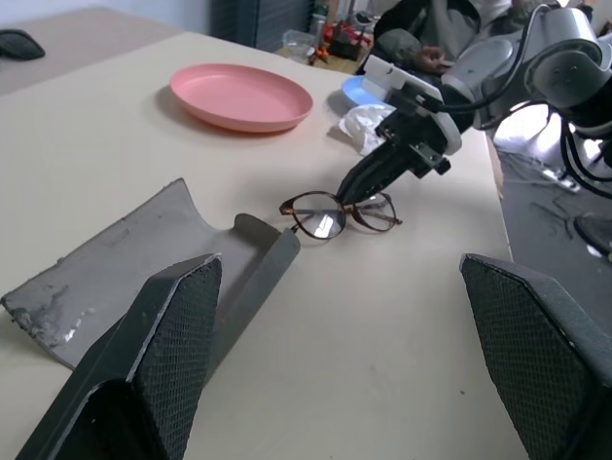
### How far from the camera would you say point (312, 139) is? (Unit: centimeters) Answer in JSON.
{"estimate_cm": 50.4}

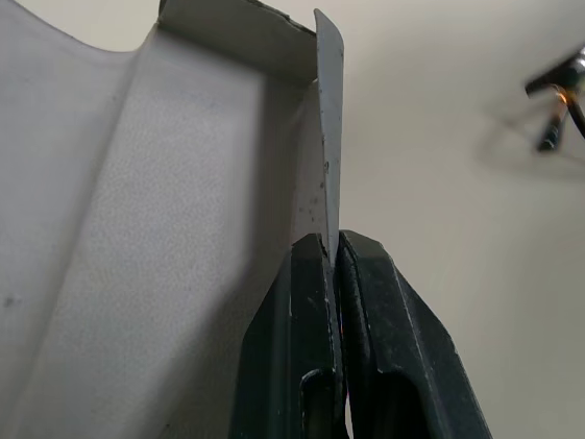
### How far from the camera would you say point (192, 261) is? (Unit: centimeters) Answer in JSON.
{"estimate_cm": 10.0}

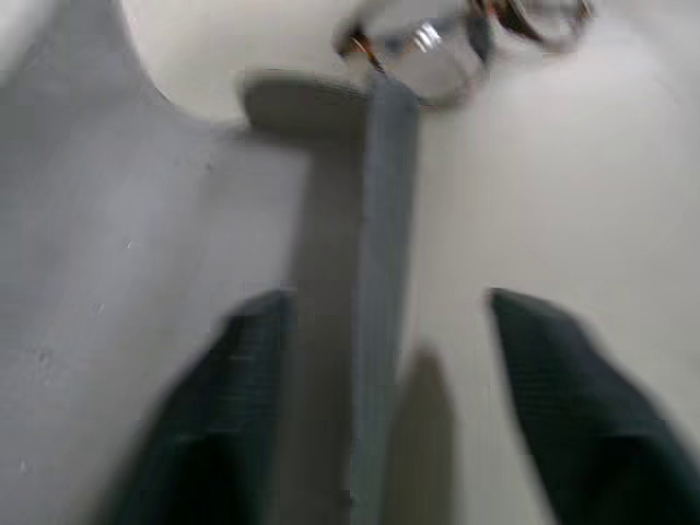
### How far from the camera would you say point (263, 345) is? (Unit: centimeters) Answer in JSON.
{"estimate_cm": 7.5}

